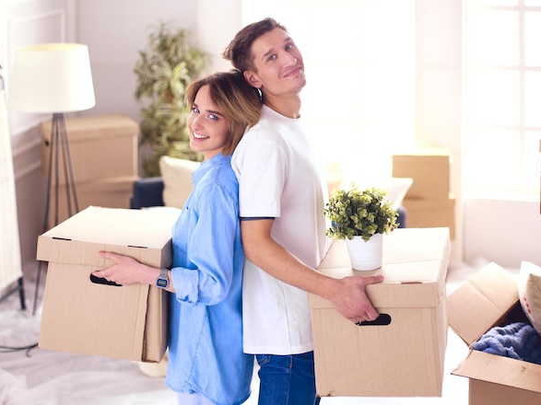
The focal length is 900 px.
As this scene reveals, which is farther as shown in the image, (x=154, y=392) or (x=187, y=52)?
(x=187, y=52)

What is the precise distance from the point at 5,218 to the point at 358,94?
2.51 m

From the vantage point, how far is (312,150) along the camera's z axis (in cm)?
260

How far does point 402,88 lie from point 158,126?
1658 millimetres

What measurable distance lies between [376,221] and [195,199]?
51cm

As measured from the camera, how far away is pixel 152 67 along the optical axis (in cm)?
614

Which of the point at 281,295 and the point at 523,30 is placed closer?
the point at 281,295

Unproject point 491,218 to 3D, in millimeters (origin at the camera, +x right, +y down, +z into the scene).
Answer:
(1457, 106, 5899)

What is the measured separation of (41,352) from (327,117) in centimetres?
260

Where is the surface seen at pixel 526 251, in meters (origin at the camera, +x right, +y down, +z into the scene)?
(1.67, 0.32, 5.85)

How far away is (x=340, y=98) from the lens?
6141mm

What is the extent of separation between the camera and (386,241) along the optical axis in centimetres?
274

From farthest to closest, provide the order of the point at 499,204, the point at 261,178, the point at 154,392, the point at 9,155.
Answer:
the point at 499,204 → the point at 9,155 → the point at 154,392 → the point at 261,178

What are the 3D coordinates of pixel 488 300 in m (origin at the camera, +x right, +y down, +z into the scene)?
(0.82, 0.37, 3.36)

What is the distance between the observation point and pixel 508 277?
3.52 meters

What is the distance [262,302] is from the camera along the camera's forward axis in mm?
2527

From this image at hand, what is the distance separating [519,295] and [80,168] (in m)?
3.24

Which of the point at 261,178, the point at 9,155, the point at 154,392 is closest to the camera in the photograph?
the point at 261,178

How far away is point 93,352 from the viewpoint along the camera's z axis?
2621mm

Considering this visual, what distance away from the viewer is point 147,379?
428 centimetres

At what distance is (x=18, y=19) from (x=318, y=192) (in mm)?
3574

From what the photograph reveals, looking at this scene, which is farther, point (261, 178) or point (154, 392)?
point (154, 392)

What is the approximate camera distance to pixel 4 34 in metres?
5.30
